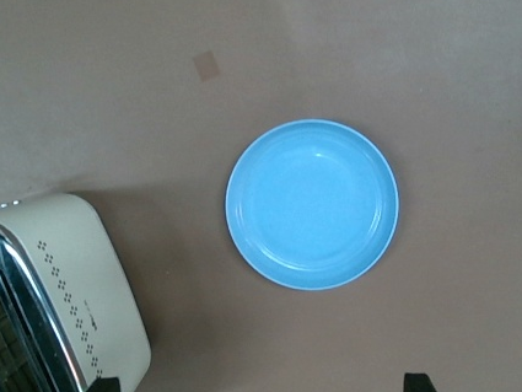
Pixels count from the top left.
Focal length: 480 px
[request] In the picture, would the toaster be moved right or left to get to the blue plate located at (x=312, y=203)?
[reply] right
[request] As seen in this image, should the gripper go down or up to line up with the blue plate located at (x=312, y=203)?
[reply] up
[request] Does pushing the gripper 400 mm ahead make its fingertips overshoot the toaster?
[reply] Yes
